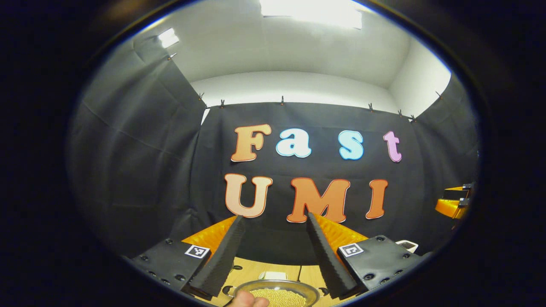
Who's farther from the camera here, the spot at (241,199) or the spot at (238,108)? Reply in plain English.

The spot at (238,108) is farther.

Who's farther from the camera here, the spot at (384,185) or the spot at (210,70)? Reply in plain English.

The spot at (210,70) is farther.

Tell me how far into the scene the spot at (266,233) sits, measured from the camera. (in cm) Reply in plain English.

Somewhere near 53.0 centimeters.

